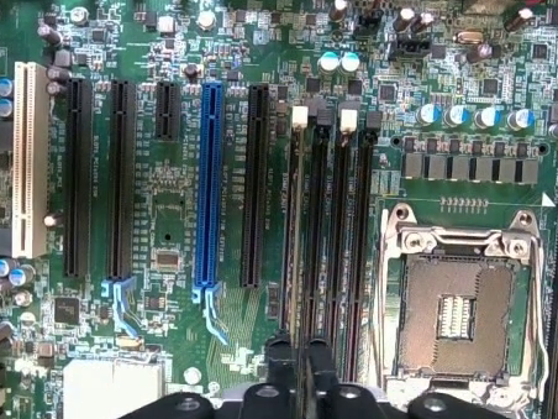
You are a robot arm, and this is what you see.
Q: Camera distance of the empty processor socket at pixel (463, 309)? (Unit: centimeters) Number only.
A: 22.6
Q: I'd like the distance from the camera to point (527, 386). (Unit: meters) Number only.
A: 0.228
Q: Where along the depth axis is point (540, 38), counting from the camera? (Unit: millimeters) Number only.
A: 221
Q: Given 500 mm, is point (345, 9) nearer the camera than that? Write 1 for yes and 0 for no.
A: 1
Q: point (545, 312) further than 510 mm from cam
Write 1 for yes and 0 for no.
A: 0
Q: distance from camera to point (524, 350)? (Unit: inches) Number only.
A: 9.0
